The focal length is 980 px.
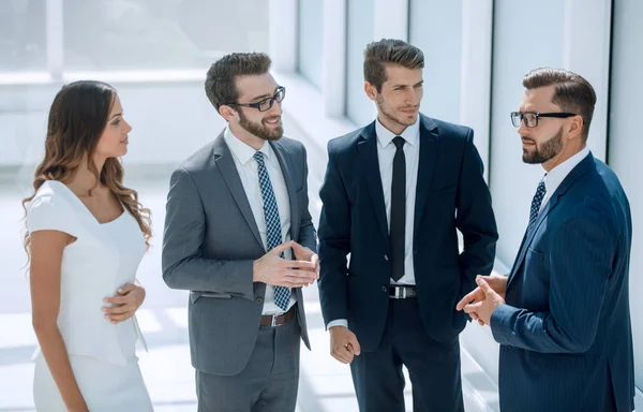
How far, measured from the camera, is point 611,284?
275cm

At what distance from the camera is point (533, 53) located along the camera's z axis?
16.7 ft

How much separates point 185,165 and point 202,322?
55 cm

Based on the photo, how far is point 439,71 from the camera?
655cm

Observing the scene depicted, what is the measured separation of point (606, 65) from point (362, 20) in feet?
13.1

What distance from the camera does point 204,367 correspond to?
3393mm

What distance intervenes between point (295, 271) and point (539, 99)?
0.96 m

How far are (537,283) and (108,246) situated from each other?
1.27 metres

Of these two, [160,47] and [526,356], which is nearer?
[526,356]

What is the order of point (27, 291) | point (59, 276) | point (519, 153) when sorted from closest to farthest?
point (59, 276), point (519, 153), point (27, 291)

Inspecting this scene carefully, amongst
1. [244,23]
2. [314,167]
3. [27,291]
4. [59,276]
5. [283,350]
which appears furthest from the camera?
[244,23]

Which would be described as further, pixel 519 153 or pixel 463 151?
pixel 519 153

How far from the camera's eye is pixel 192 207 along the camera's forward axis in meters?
3.31

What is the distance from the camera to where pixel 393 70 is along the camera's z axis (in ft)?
11.7

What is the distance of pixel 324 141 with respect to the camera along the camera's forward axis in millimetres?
8305

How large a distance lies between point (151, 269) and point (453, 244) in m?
4.26

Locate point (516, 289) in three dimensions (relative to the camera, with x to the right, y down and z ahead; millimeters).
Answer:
(586, 250, 2949)

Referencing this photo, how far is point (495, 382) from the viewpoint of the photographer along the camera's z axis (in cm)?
515

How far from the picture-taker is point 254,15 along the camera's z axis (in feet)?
39.7

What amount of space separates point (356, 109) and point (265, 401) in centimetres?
526

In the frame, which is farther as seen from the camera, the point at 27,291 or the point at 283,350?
the point at 27,291

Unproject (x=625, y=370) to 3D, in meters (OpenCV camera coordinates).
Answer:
(0.88, 0.47, 2.82)

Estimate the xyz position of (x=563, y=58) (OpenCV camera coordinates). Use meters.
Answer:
(1.11, -0.68, 4.50)
